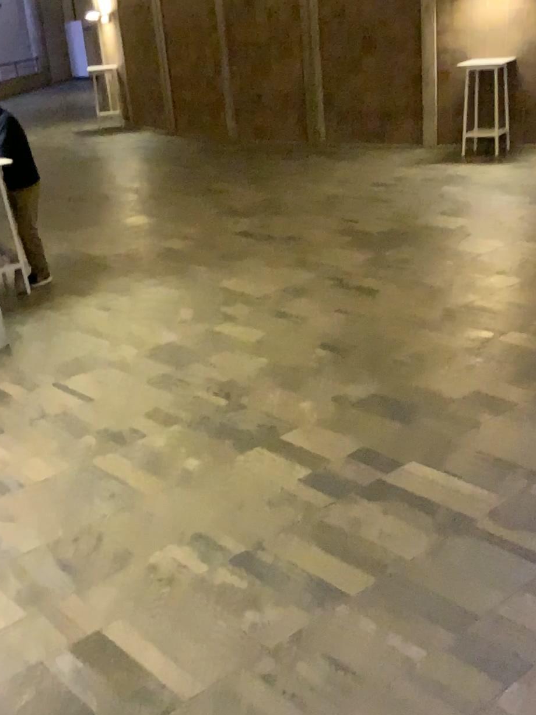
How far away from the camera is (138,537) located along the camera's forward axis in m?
4.31

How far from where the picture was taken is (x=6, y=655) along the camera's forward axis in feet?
11.7

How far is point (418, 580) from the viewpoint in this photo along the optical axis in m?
3.81

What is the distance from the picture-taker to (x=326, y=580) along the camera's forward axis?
3871 mm

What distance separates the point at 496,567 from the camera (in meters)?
3.85

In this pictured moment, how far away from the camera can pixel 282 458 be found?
193 inches

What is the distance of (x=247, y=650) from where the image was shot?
349 cm

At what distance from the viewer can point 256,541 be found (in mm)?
4201
